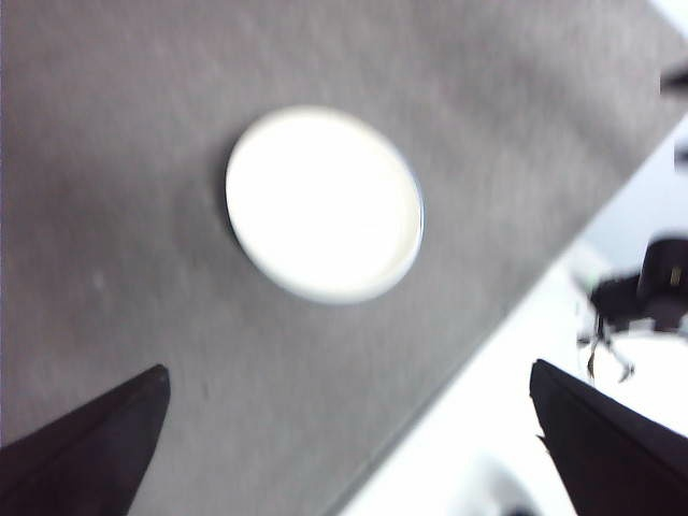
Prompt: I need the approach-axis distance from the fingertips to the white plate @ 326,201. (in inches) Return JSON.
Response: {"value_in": 15.4}

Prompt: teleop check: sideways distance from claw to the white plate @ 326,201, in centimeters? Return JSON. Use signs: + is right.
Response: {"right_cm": -2.8}

